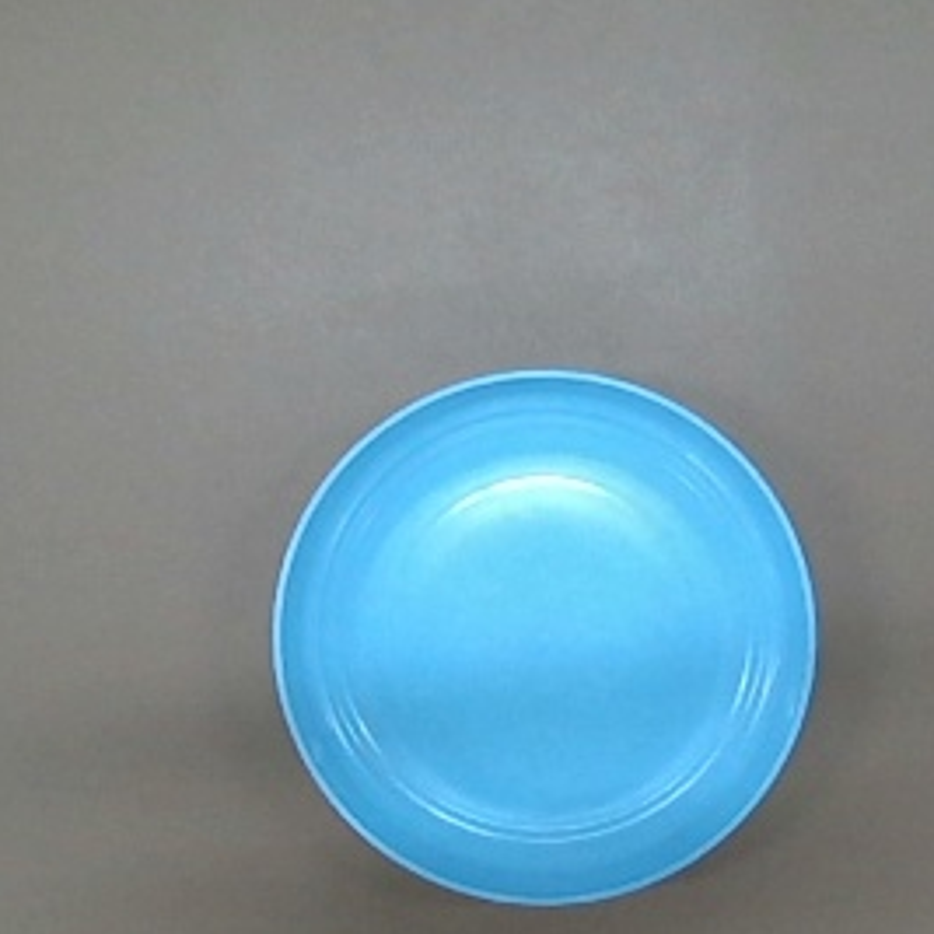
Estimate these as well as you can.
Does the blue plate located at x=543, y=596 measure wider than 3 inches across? yes
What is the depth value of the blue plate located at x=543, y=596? The depth is 51.2 centimeters.
